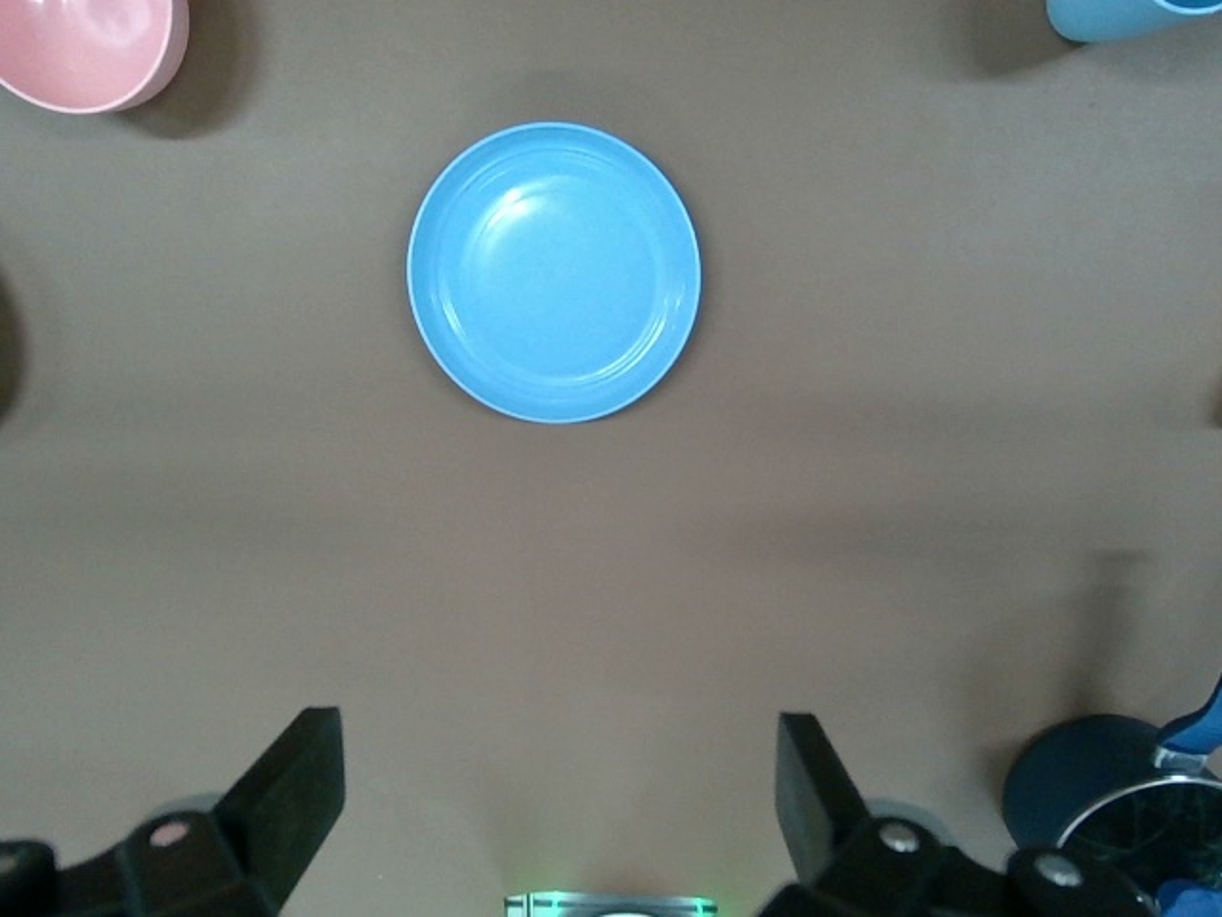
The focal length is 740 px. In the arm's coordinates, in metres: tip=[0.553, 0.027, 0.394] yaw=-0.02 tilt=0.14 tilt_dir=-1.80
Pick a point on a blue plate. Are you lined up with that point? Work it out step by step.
Blue plate: at (554, 256)
Where the gripper would land: (610, 412)
Gap right in the image ≈ -0.037 m
Gap up in the image ≈ 0.107 m
Image right, in the arm's axes = (cos(yaw), sin(yaw)) = (cos(-0.02), sin(-0.02)) = (1.000, -0.020)
Image up, in the arm's axes = (-sin(yaw), cos(yaw)) = (0.020, 1.000)
Move = gap right × image right + gap up × image up = -0.037 × (1.000, -0.020) + 0.107 × (0.020, 1.000) = (-0.035, 0.108) m
Goal = tip + move = (0.553, 0.027) + (-0.035, 0.108) = (0.518, 0.135) m
Length of the move = √((-0.035)² + 0.108²) = 0.114 m
Lined up (within 0.02 m)? 0.114 ≥ 0.02, so no
